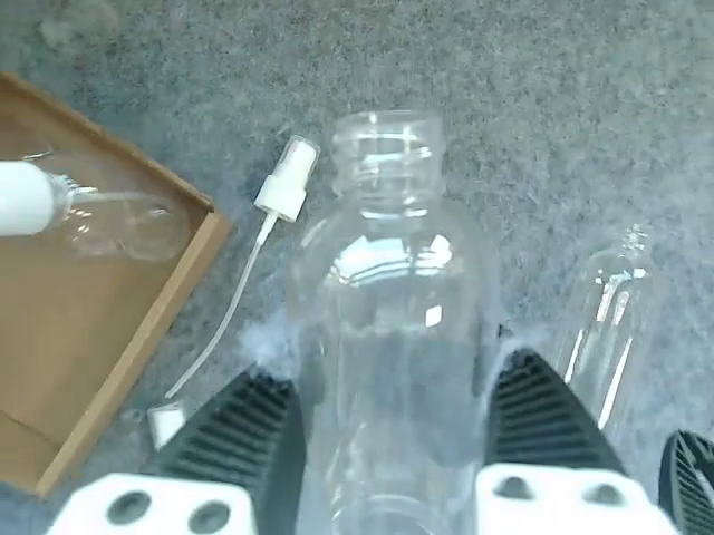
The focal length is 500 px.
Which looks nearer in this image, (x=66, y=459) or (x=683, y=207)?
(x=66, y=459)

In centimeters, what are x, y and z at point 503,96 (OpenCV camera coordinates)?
(8.0, -9.3, 27.7)

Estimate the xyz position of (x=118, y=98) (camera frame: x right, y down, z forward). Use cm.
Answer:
(-12.6, -8.9, 26.8)

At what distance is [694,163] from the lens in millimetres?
282

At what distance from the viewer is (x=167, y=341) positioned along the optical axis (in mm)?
268

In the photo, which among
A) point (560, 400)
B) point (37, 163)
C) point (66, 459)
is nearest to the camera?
point (560, 400)

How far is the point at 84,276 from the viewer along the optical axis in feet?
0.876

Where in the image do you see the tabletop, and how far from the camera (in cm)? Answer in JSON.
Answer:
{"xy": [580, 112], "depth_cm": 27.9}

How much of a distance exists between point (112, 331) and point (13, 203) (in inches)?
5.25

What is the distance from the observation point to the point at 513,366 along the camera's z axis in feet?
0.362

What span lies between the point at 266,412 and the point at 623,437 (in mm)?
252

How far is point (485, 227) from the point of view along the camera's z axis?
0.907ft

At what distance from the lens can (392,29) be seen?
27.4cm

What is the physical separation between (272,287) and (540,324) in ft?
0.486

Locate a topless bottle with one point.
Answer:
(385, 323)

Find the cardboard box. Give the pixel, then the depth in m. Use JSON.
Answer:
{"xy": [78, 357], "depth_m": 0.267}

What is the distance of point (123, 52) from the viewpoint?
0.268 m

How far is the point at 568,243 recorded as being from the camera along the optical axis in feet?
0.914

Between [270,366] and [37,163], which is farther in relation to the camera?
[37,163]
